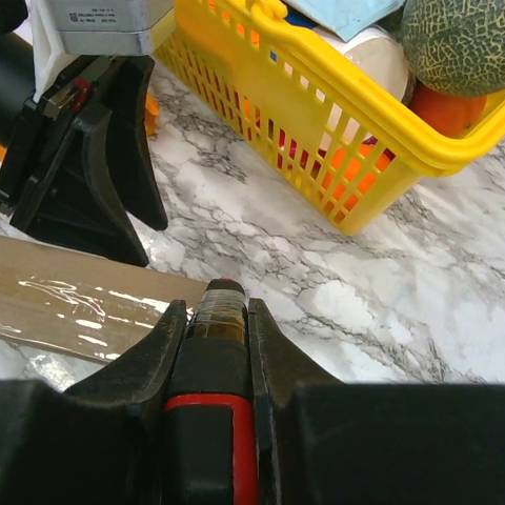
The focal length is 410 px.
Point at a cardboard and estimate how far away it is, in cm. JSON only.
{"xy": [60, 300], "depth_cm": 24.8}
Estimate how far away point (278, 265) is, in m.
0.445
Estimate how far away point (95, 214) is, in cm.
24.4
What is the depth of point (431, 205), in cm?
46.2
